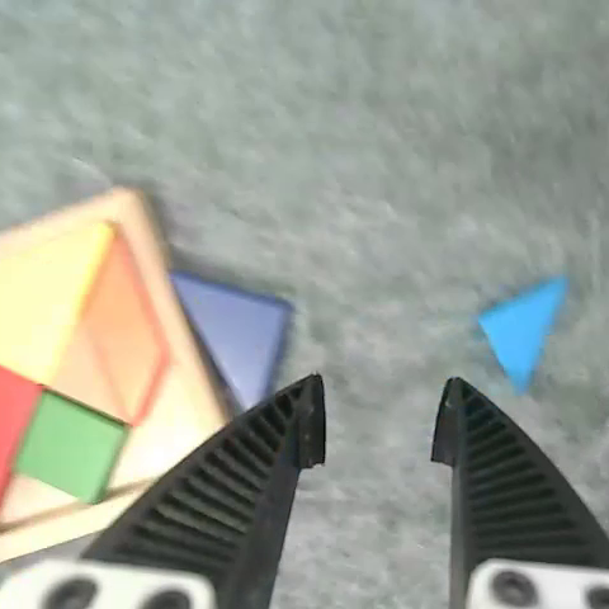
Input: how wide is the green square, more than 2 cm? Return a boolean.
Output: true
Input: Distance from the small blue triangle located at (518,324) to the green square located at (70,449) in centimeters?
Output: 18.1 cm
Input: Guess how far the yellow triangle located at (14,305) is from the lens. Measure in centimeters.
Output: 22.7 cm
